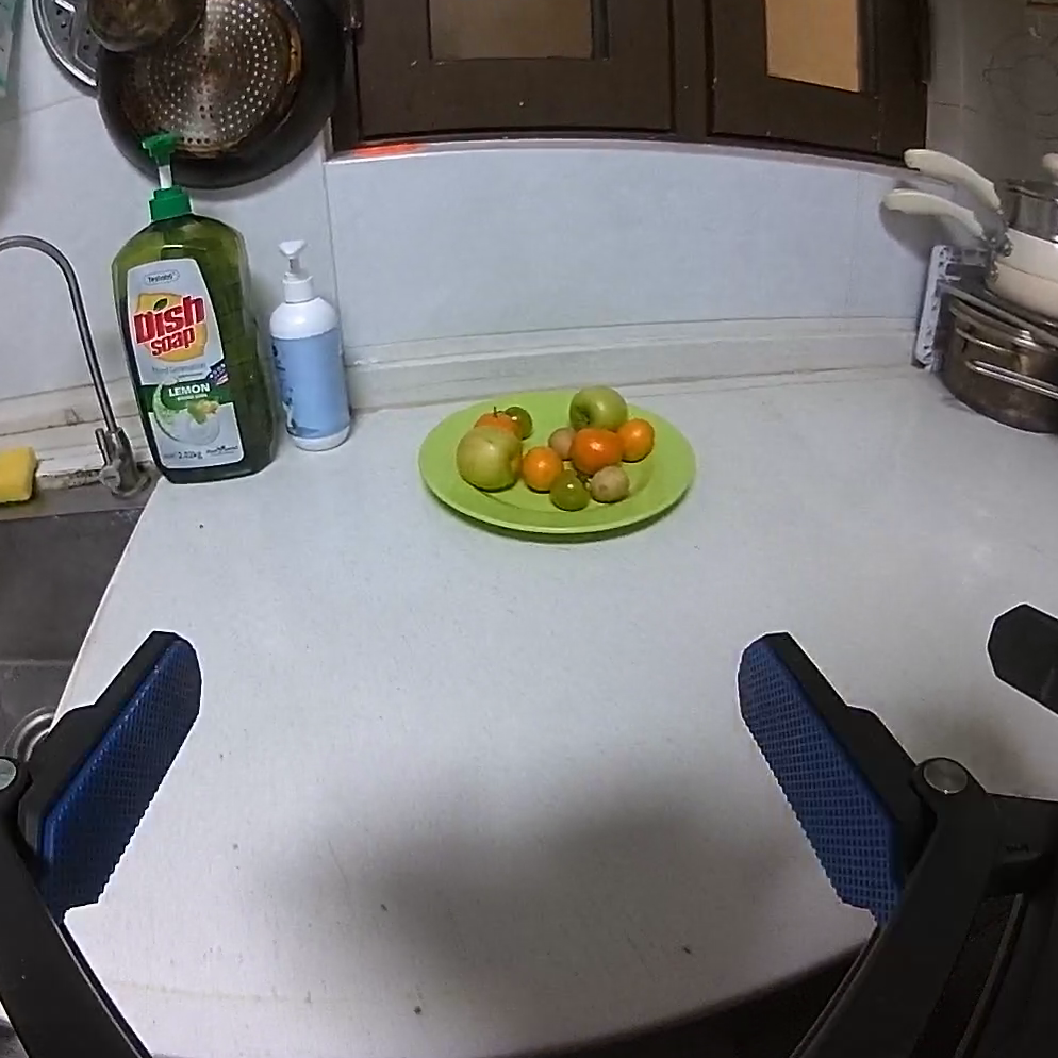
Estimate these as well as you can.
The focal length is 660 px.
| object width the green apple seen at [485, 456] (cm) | 4.9 |
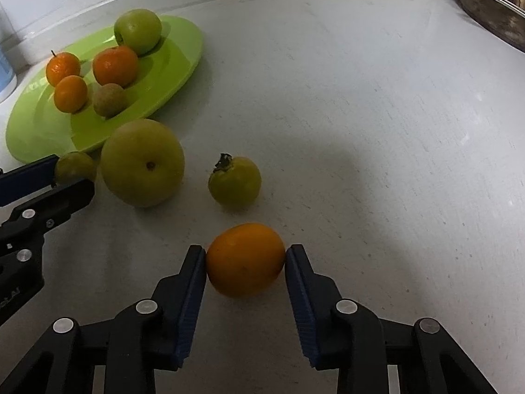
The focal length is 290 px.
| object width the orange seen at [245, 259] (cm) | 3.4 |
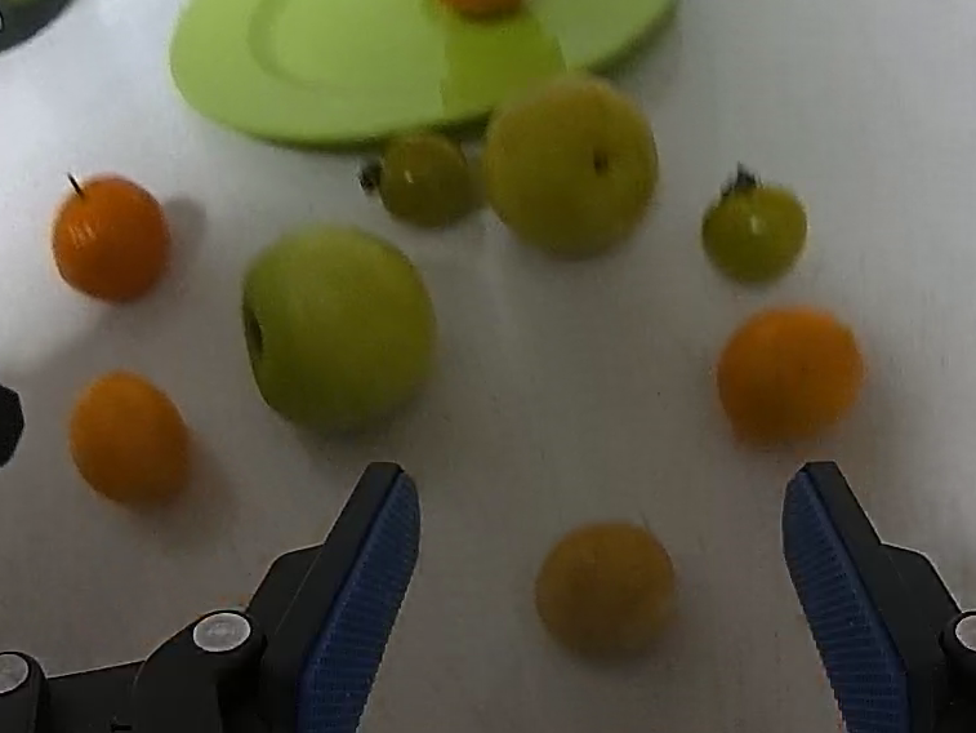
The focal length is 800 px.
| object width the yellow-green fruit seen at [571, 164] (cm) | 4.8 |
